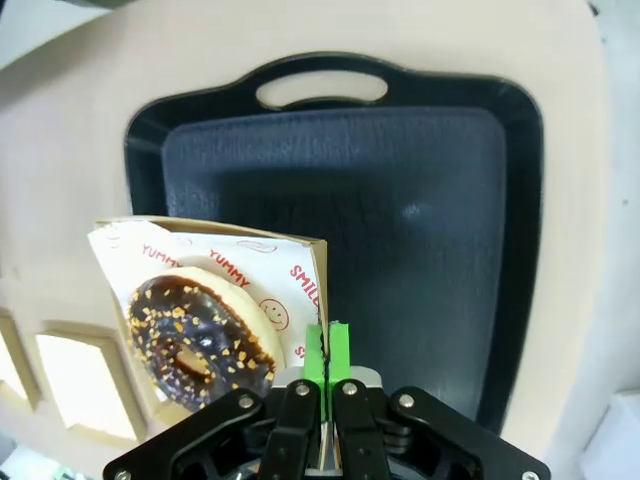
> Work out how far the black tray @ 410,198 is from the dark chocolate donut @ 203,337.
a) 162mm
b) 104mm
a
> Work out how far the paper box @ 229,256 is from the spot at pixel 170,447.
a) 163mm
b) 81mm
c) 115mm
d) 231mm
b
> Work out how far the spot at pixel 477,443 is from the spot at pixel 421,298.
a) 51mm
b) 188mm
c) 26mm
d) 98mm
b
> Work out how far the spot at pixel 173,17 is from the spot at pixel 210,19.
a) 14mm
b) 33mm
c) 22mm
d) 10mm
b
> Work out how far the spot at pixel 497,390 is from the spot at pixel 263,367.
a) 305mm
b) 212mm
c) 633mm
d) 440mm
b
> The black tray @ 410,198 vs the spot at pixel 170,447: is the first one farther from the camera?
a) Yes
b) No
a
